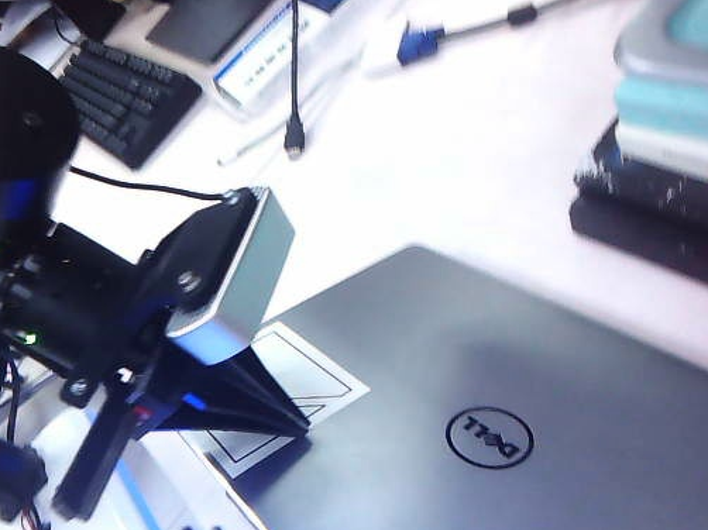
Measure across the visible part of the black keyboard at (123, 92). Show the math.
Actual span ≈ 13.2 cm
Edge pixels: (91, 139), (147, 60)
Span in the image = √((147 - 91)² + (139 - 60)²) = 97 px
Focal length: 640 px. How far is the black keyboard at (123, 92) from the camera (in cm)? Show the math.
Depth = focal length · actual span / span in the image = 640 · 13.2 / 97 = 87.1 cm
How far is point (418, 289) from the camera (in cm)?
43.0
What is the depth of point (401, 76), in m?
0.61
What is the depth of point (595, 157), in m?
0.39
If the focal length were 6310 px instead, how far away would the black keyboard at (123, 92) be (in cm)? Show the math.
Depth = focal length · actual span / span in the image = 6310 · 13.2 / 97 = 858.7 cm
